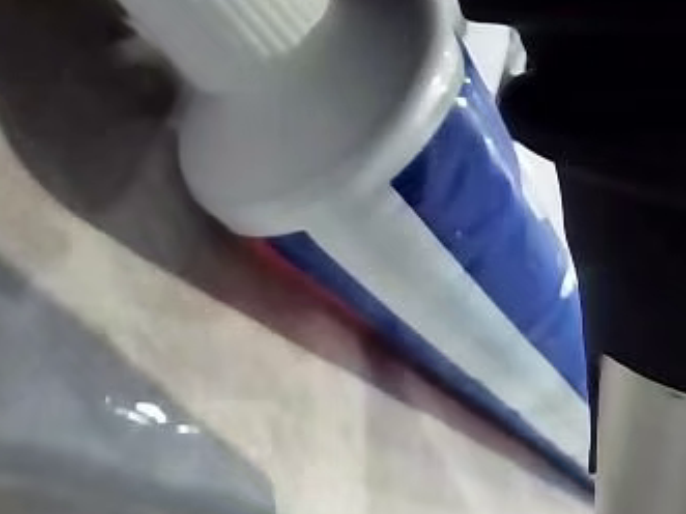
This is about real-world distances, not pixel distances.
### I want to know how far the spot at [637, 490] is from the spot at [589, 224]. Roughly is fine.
About 4 cm

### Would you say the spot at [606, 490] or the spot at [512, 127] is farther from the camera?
The spot at [606, 490]

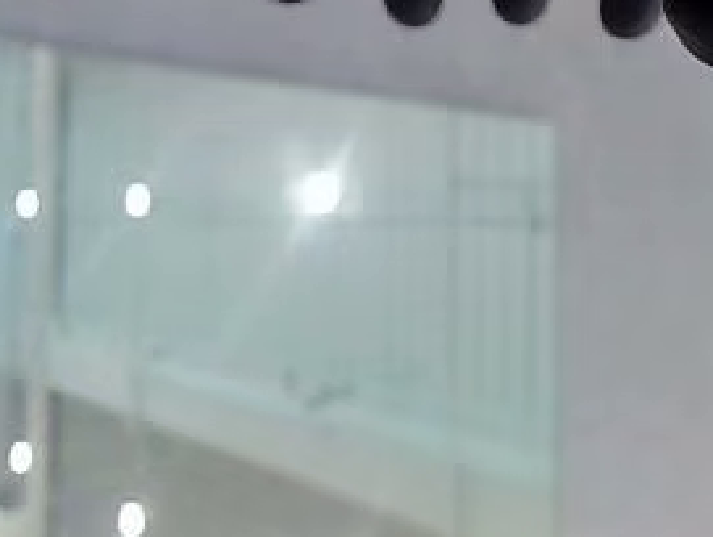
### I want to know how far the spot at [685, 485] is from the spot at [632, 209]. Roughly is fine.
About 35 cm

